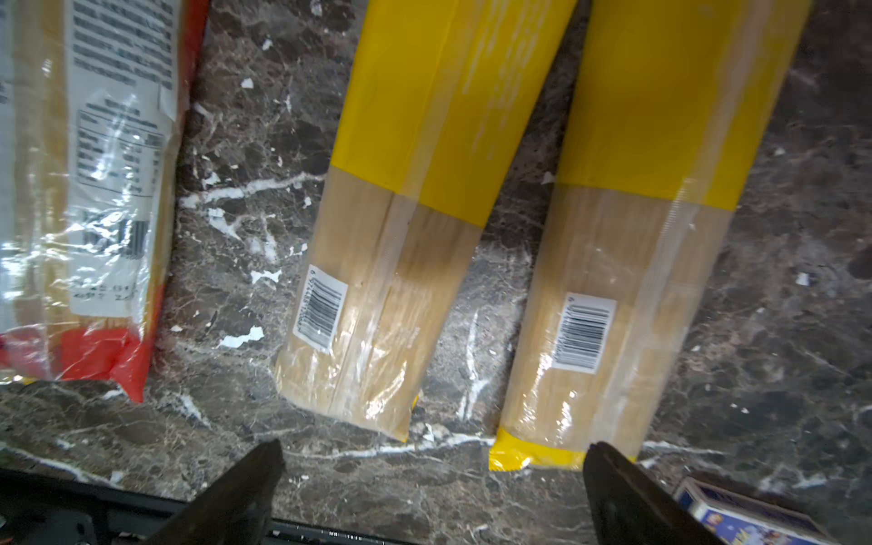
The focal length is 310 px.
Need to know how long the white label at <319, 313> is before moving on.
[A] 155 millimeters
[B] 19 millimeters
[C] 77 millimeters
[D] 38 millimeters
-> D
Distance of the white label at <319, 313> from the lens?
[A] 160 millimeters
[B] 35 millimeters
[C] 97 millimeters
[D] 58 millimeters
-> A
